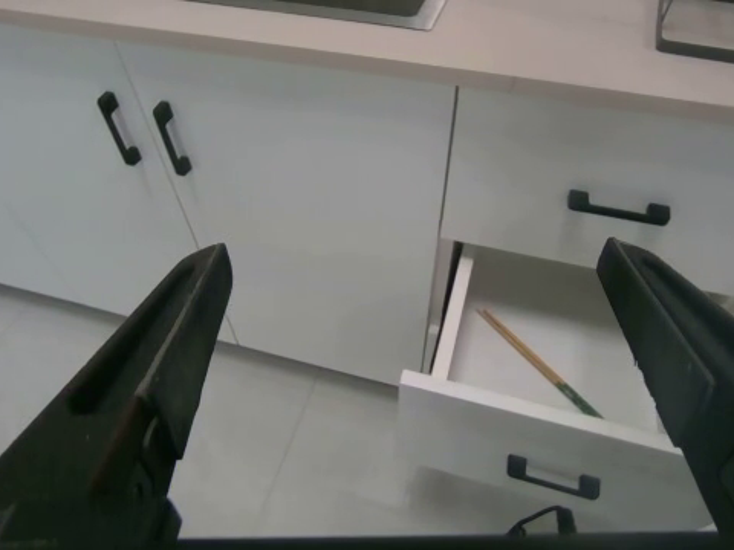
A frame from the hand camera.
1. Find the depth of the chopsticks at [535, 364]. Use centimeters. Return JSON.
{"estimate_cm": 73.7}
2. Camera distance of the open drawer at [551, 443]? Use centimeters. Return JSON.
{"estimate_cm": 53.6}
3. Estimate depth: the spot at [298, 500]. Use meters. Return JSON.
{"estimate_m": 0.975}
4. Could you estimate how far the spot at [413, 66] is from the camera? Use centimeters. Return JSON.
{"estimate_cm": 47.9}
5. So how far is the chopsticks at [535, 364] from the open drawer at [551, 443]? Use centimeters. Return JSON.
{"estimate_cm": 21.3}
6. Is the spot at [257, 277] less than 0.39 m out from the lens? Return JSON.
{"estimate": false}
